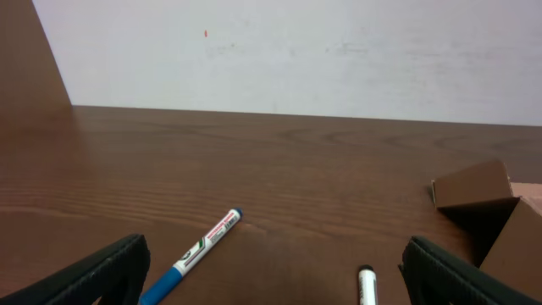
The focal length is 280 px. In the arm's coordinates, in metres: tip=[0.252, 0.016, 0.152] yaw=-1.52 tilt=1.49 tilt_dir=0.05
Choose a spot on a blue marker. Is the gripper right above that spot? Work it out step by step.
Blue marker: pixel (172, 278)
Going straight down, the gripper lands: below the picture
Error right in the picture ≈ -0.093 m
Error up in the picture ≈ 0.097 m
Picture right, in the arm's axes = (cos(yaw), sin(yaw)) = (cos(-1.52), sin(-1.52)) = (0.051, -0.999)
Picture up, in the arm's axes = (-sin(yaw), cos(yaw)) = (0.999, 0.051)
Move = error right · picture right + error up · picture up = -0.093 · (0.051, -0.999) + 0.097 · (0.999, 0.051) = (0.092, 0.098) m
New position = tip + move = (0.252, 0.016) + (0.092, 0.098) = (0.344, 0.114) m
Length of the move = √(0.092² + 0.098²) = 0.134 m
Lined up (within 0.02 m)? 0.134 ≥ 0.02, so no
